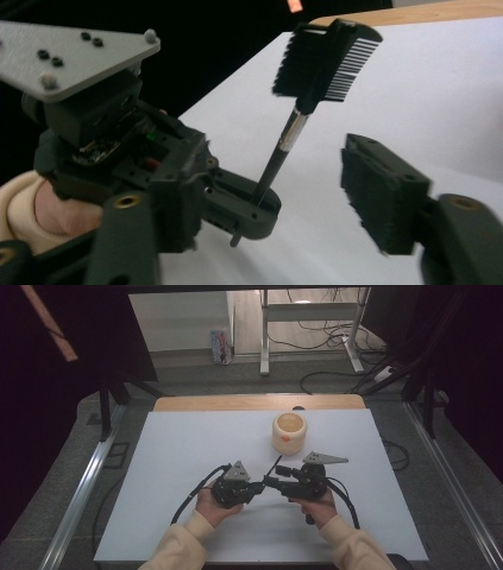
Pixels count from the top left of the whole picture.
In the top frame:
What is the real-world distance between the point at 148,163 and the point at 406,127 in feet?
0.73

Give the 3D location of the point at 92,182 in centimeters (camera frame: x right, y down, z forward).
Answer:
(-8.4, 2.1, 13.5)

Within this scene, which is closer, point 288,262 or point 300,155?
point 288,262

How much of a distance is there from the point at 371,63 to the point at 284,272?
0.914 feet

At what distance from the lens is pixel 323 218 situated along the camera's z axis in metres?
0.21

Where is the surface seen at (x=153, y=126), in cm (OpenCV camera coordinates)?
(-6.6, -1.1, 17.4)

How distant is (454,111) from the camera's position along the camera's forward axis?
22.4 cm

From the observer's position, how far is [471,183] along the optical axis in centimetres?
17.7

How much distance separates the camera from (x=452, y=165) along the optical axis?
0.629 feet

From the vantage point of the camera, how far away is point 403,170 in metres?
0.07

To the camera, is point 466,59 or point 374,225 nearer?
point 374,225

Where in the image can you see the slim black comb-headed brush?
[309,101]

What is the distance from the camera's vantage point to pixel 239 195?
15.1 centimetres

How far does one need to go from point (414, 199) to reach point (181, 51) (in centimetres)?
120.0

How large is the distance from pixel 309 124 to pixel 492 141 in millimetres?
162

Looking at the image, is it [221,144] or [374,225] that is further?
[221,144]

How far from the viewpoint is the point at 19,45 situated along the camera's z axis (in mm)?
120

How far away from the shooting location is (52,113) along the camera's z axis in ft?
0.42
